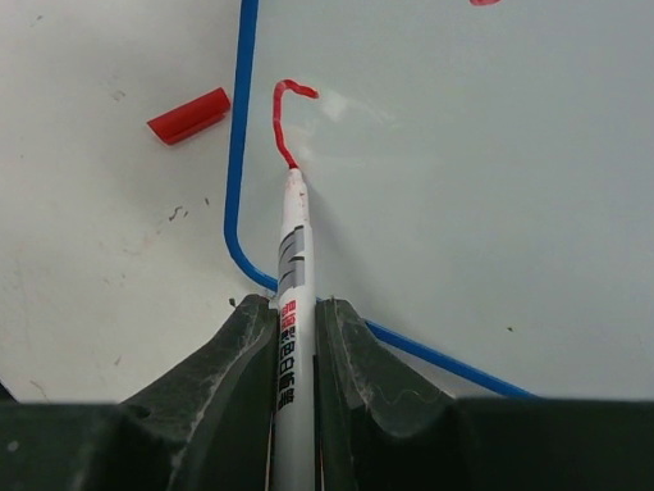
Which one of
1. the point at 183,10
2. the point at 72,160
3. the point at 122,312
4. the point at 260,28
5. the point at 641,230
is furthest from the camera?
the point at 183,10

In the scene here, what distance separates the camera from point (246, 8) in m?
0.176

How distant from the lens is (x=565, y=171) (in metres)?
0.155

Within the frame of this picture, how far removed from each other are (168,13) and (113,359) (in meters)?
0.199

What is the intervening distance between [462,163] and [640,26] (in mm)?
55

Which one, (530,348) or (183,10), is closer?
(530,348)

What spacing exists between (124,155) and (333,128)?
0.147m

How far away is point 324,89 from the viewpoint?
17.6 cm

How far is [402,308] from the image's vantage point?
0.199 meters

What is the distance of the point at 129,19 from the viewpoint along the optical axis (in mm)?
318

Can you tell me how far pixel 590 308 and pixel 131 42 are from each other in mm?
273

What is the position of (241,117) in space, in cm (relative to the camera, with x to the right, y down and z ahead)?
(-3.0, -4.5, 19.4)

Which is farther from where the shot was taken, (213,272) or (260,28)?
(213,272)

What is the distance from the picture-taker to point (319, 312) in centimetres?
13.2

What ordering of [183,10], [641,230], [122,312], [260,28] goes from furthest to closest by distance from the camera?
[183,10] → [122,312] → [260,28] → [641,230]

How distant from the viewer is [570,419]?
32 millimetres

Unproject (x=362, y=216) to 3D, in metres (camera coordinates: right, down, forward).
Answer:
(0.012, -0.010, 0.190)

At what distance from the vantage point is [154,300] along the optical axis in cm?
25.1

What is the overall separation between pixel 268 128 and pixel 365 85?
4.0 centimetres

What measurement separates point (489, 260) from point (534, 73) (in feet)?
0.191

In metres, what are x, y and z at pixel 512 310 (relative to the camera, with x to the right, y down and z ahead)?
(0.059, 0.021, 0.181)

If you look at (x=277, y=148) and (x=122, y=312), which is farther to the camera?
(x=122, y=312)

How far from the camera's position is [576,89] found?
14.4 cm
